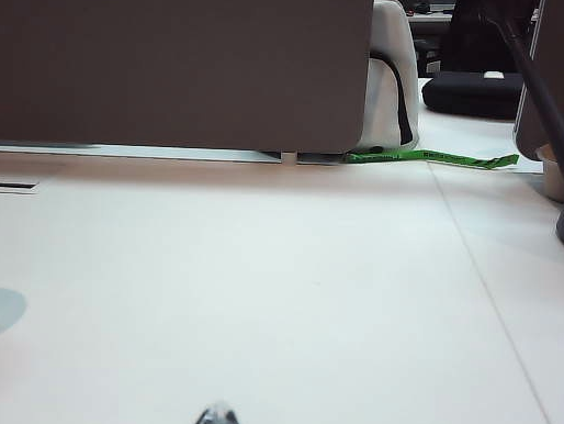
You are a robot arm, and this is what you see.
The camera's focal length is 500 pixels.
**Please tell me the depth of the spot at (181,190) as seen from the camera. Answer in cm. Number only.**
63.9

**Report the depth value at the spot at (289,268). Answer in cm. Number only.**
47.0

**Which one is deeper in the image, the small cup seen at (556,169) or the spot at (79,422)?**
small cup seen at (556,169)

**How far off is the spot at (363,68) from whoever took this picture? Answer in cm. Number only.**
65.7

